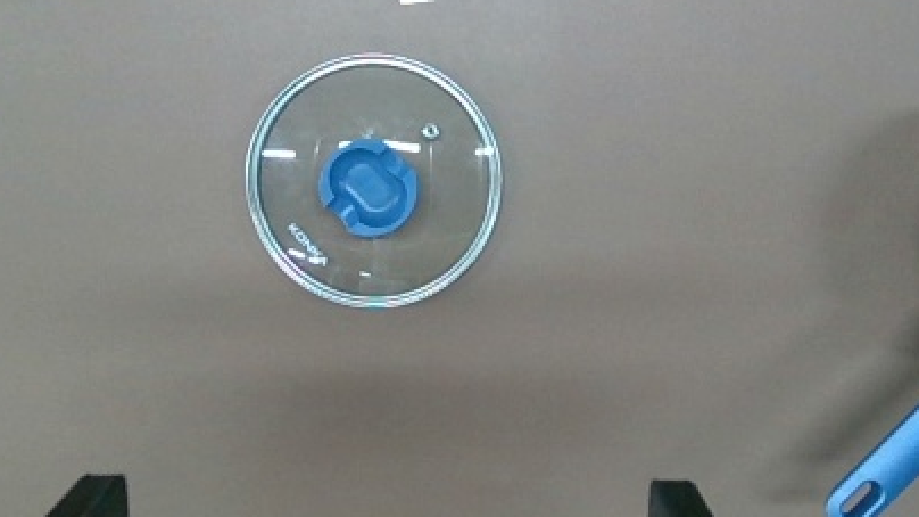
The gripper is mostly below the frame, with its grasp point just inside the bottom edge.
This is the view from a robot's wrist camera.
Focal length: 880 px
### Gripper needs to go left or right to reach the blue knob located at (x=367, y=185)?
left

